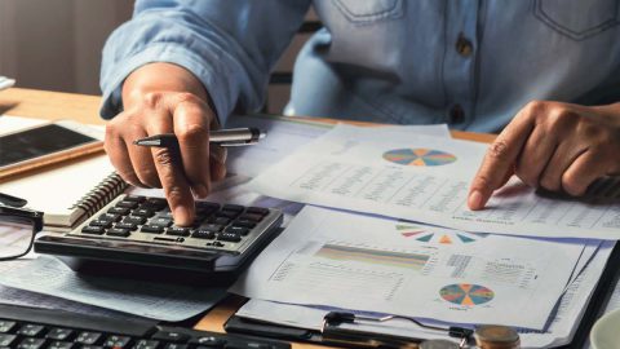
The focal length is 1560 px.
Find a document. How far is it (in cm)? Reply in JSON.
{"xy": [412, 269], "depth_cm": 133.8}
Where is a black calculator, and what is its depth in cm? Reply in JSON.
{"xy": [167, 239], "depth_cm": 134.4}
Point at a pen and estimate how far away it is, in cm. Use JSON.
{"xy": [213, 138], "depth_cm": 150.4}
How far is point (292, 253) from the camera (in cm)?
137.0
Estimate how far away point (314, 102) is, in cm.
205.9
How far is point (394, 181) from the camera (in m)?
1.56
